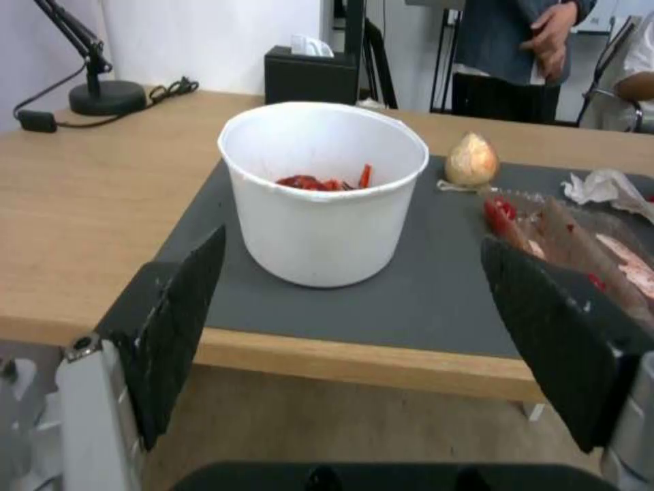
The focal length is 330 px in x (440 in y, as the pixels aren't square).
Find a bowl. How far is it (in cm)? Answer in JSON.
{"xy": [319, 204], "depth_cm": 28.1}
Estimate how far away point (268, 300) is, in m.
0.33
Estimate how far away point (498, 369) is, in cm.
28.7
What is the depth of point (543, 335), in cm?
9.1
